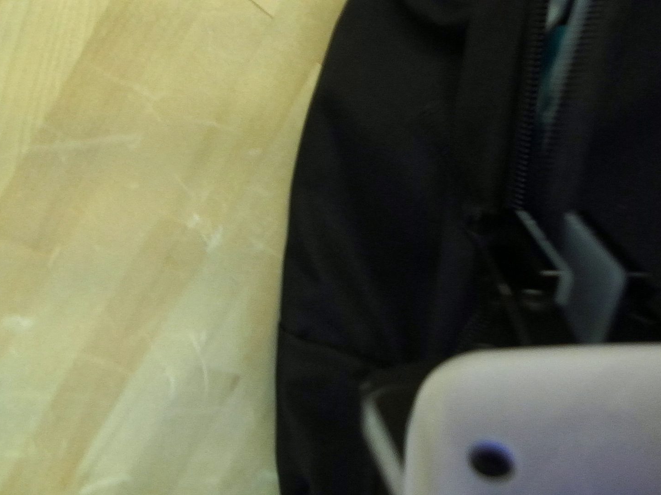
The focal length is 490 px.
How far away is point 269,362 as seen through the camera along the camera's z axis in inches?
11.27

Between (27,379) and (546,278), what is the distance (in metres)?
0.229

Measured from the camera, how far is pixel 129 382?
25.2 cm

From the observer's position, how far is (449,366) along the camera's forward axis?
7.8cm

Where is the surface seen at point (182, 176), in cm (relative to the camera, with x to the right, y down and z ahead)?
(-6.8, -3.3, 22.7)

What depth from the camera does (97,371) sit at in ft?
0.797

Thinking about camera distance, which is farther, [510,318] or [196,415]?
[196,415]

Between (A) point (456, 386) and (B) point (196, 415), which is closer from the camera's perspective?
(A) point (456, 386)

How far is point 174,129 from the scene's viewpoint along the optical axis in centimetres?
21.8

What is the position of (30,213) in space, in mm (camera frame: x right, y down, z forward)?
(-124, -14, 206)

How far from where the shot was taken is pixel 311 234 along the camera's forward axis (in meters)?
0.250

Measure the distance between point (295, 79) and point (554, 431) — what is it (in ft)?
0.671

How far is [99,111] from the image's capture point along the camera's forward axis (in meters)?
0.203

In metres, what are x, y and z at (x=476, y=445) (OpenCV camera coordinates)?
(0.020, 0.027, 0.066)

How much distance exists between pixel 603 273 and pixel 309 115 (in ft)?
0.530

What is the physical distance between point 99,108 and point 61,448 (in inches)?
6.65

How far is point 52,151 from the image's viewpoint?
0.201 m

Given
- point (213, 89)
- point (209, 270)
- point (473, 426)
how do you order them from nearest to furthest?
point (473, 426), point (213, 89), point (209, 270)

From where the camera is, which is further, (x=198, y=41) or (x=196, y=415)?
(x=196, y=415)

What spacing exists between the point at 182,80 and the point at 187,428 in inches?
7.38

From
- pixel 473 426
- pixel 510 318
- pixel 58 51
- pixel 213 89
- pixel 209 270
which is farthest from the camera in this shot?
pixel 209 270

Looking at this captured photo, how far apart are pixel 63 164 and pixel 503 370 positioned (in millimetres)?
196

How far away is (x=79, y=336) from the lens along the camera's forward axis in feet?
0.764
